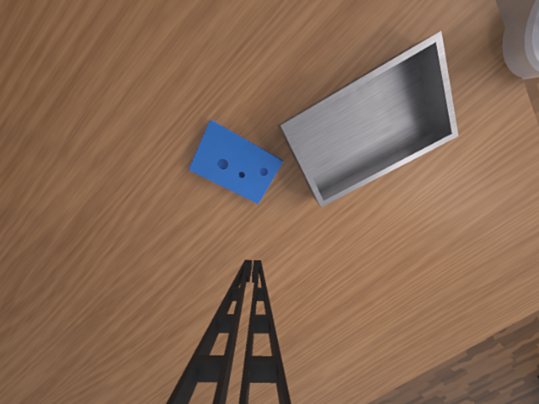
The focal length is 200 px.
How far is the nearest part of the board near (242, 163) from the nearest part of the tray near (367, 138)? 1.2 cm
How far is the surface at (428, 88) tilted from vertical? 1°
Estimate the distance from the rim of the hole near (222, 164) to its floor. 0.4 cm
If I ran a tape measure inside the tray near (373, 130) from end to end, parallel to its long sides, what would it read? 13.6 cm
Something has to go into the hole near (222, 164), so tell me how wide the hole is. 1.1 cm
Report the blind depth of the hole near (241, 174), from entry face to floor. 0.7 cm
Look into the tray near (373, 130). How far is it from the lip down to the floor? 2.3 cm
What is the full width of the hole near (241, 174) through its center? 0.7 cm
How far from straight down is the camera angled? 22°
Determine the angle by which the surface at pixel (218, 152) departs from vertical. 90°
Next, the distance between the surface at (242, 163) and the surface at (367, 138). 13.3 cm
